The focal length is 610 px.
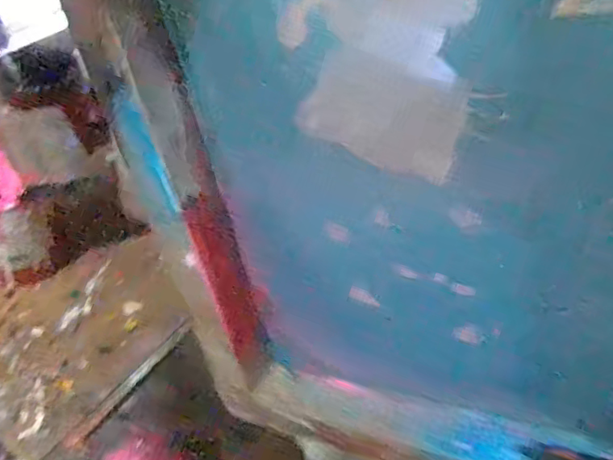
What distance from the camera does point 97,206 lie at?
0.688 m

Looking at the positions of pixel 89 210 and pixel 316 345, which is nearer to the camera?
pixel 316 345

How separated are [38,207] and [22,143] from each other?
0.263 ft

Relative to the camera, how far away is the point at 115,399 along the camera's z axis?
63.8 centimetres

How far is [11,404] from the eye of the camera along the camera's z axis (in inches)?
23.99

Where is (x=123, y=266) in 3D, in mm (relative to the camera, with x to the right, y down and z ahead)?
(-229, 46, 736)

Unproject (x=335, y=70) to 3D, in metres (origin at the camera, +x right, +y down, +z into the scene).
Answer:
(0.013, -0.076, 0.292)

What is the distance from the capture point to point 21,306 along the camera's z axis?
681 millimetres

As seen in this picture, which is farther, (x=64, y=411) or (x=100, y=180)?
(x=100, y=180)

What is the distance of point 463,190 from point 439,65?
66mm

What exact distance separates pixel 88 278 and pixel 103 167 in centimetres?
14.5

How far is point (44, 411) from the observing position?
61.0 centimetres

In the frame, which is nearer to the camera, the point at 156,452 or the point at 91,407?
the point at 91,407

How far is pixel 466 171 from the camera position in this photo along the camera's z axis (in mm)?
301

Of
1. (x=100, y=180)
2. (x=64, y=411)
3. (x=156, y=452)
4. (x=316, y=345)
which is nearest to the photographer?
(x=316, y=345)

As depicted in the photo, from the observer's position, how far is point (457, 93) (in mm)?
278

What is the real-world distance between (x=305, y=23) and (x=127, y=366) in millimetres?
488

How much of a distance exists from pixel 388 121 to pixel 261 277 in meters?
0.150

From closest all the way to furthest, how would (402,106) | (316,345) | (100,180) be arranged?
(402,106) → (316,345) → (100,180)

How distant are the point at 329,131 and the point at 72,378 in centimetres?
46.6

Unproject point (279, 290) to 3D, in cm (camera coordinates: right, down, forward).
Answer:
(-1.9, 4.1, 41.3)

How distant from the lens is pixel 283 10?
0.927 feet

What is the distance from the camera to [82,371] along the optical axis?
0.644 meters
